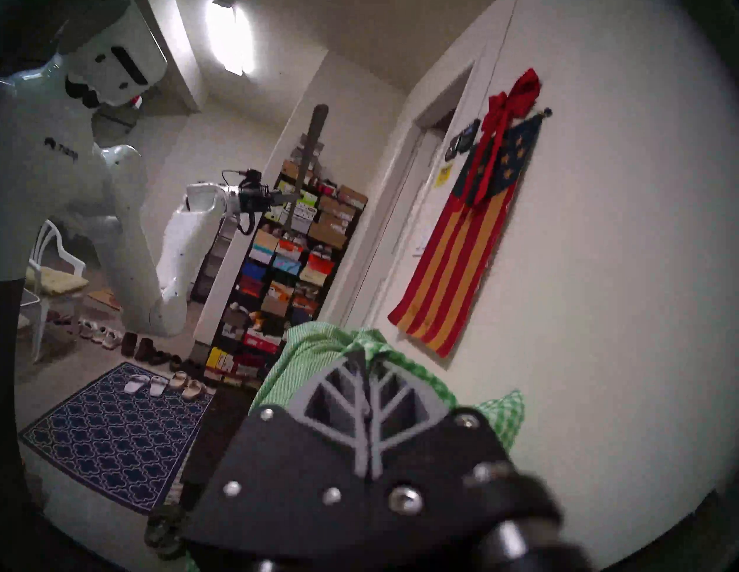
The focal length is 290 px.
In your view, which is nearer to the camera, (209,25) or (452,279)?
(452,279)

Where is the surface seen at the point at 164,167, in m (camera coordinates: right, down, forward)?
(-3.031, -1.757, 3.755)

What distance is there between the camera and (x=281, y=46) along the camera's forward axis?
255.4cm

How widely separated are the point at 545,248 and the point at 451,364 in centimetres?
33.4

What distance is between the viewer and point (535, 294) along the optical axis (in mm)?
532

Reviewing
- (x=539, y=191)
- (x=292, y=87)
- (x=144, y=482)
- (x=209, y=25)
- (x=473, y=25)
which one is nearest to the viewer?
(x=539, y=191)

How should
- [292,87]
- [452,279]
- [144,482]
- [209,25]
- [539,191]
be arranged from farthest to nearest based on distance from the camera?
1. [292,87]
2. [209,25]
3. [144,482]
4. [452,279]
5. [539,191]

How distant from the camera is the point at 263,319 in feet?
7.51

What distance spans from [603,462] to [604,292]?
0.803 ft

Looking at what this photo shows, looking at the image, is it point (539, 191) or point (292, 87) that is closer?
point (539, 191)

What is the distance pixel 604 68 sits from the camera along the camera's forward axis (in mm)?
500

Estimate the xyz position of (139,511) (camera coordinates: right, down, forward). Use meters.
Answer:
(-0.937, 0.932, 0.878)

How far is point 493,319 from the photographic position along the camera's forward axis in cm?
61.3

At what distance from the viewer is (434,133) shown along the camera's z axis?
209.9 centimetres

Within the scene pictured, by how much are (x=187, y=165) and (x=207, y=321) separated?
287.3cm

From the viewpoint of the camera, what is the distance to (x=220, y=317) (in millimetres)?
2357

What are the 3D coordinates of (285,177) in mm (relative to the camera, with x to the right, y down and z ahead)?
(-698, -911, 2313)

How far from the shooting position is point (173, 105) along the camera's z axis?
3.72m

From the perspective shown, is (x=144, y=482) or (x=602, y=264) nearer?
(x=602, y=264)

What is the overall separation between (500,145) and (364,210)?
1.65 metres

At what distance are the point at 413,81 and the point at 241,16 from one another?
180.5 centimetres

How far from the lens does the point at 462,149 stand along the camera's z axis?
1093 millimetres

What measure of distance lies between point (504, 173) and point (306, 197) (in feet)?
5.95
